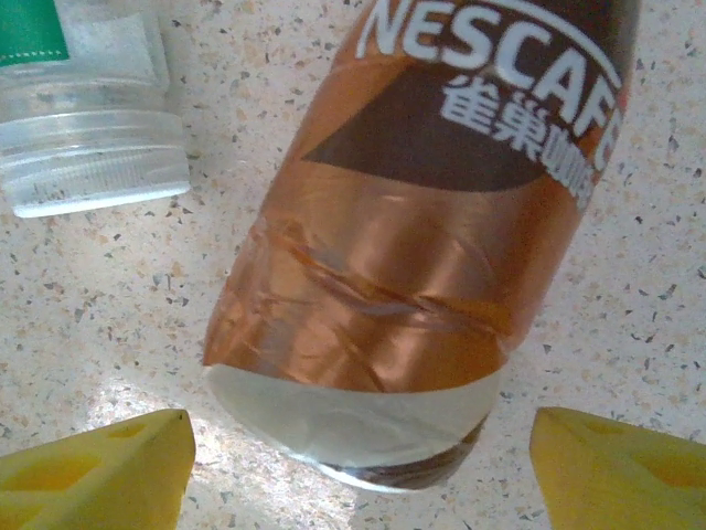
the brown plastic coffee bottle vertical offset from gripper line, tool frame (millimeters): up: 47
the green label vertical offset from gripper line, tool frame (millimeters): up: 77
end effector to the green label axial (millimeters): 23
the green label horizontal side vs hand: left
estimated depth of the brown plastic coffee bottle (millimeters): 64
